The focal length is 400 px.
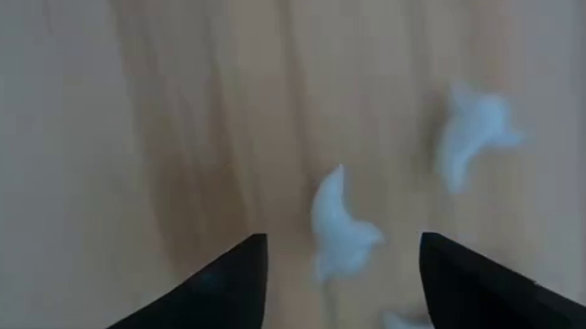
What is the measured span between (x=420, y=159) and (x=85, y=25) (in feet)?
0.36

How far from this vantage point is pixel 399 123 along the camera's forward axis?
0.13m

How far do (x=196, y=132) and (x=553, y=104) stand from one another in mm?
117

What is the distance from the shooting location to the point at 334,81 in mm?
125

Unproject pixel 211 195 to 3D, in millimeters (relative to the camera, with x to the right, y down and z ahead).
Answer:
(-25, 10, 126)

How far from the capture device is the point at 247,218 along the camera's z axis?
12.7 cm

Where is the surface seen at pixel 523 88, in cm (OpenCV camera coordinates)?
(7.6, -2.5, 13.0)

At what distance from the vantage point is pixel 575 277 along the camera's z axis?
0.455 feet

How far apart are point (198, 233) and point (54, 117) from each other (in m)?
0.05

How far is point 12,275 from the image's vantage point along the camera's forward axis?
0.12 meters

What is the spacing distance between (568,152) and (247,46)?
0.11 metres

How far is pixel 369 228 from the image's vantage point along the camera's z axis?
12.9cm

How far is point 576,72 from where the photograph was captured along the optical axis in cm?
13.1

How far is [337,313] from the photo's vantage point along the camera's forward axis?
0.13 meters

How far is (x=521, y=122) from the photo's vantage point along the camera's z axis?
13.1 centimetres

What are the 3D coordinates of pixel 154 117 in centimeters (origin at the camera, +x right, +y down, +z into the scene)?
(-4.1, -1.4, 12.2)

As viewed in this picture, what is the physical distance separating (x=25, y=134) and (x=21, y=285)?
47 millimetres

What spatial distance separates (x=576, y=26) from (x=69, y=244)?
0.579 ft
